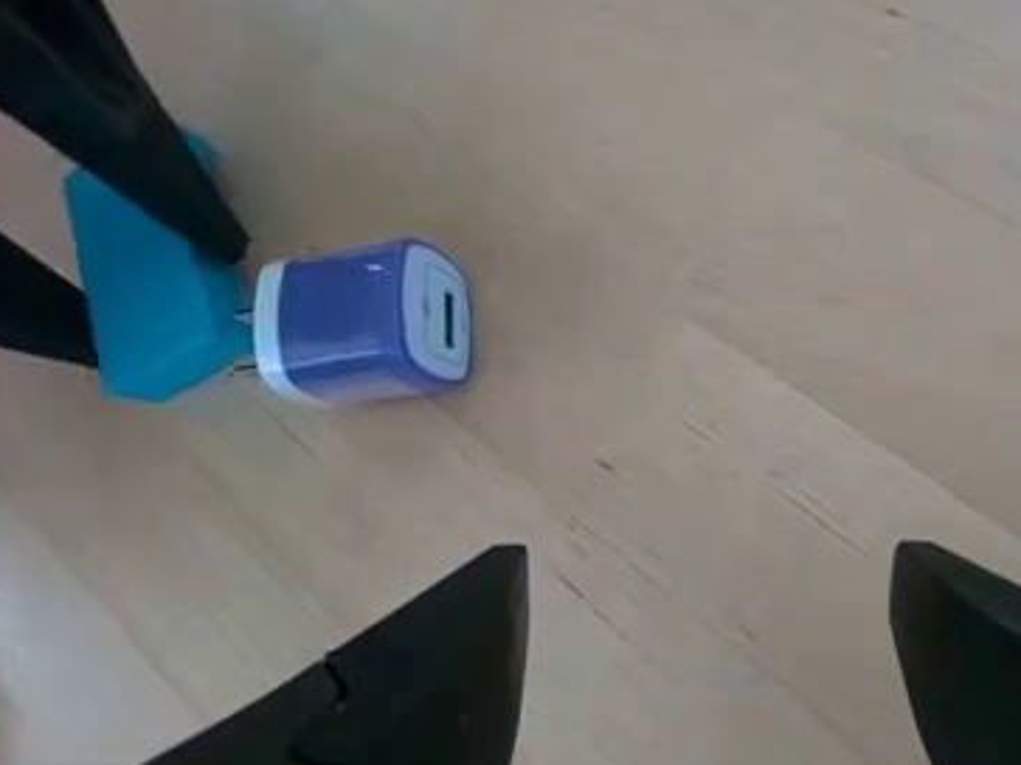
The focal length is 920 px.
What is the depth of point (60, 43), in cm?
19.1
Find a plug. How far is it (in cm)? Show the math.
Location: (367, 324)
Endpoints: (254, 335), (470, 311)
Apparent size = sqrt((470 - 254)**2 + (335 - 311)**2) = 217 px
Physical size ~ 4.3 cm
Distance = focal length * physical size / apparent size = 920 * 4.3 / 217 = 18.2 cm
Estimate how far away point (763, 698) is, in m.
0.171
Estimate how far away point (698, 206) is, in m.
0.188
